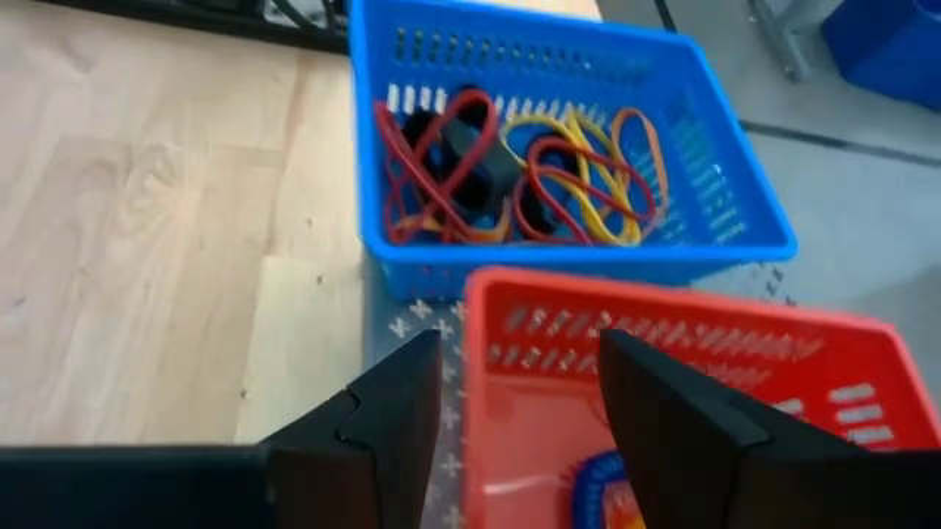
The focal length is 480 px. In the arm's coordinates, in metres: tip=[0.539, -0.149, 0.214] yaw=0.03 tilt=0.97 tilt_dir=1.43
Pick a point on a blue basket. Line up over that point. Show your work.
Blue basket: pixel (735, 191)
Going straight down, the gripper lands at: (455, 426)
Offset right in the picture ≈ 0.099 m
Offset up in the picture ≈ 0.084 m
Picture right, in the arm's axes = (cos(yaw), sin(yaw)) = (cos(0.03), sin(0.03)) = (1.000, 0.030)
Picture up, in the arm's axes = (-sin(yaw), cos(yaw)) = (-0.030, 1.000)
Move = offset right · picture right + offset up · picture up = 0.099 · (1.000, 0.030) + 0.084 · (-0.030, 1.000) = (0.096, 0.087) m
Goal = tip + move = (0.539, -0.149) + (0.096, 0.087) = (0.635, -0.062) m
Length of the move = √(0.096² + 0.087²) = 0.130 m
Lined up to begin with (within 0.02 m)? 0.130 ≥ 0.02, so no
